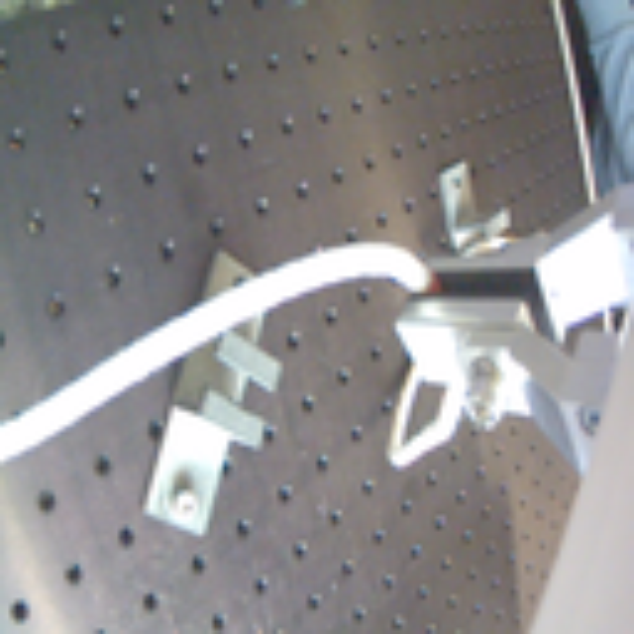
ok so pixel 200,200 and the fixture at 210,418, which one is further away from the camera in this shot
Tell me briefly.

Between pixel 200,200 and the fixture at 210,418, the more distant from the lens is pixel 200,200.

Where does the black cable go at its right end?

The cable is white; it goes to the metal clamp-like device.

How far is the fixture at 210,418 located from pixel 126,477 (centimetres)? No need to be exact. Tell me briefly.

Taking depth into account, the fixture at 210,418 and pixel 126,477 are 4 centimetres apart.

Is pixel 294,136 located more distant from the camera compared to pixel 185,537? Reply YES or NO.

YES.

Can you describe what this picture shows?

A thick white cable stretches across a dark metal surface covered in a grid of small holes, with one end at a metal clamp-like device on the right. Metal brackets are fixed to the surface, one of them lying beneath the cable. Part of something blue shows in the top right corner.

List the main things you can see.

White cable, perforated metal surface, metal brackets, metal clamp-like device, something blue in the corner.

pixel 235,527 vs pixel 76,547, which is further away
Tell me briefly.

Of pixel 235,527 and pixel 76,547, the camera is farther from pixel 235,527.

